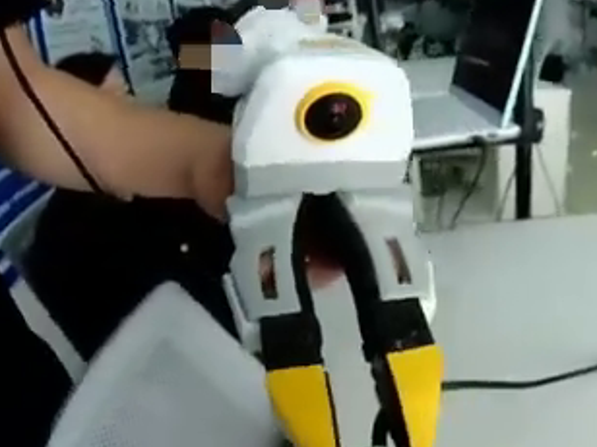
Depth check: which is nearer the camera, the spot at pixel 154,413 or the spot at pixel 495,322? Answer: The spot at pixel 154,413 is the nearer one.
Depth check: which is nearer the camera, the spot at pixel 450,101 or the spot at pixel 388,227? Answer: The spot at pixel 388,227 is the nearer one.
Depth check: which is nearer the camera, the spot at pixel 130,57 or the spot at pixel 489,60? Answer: The spot at pixel 489,60 is the nearer one.
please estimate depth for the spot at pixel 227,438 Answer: It's about 12.7 inches away.
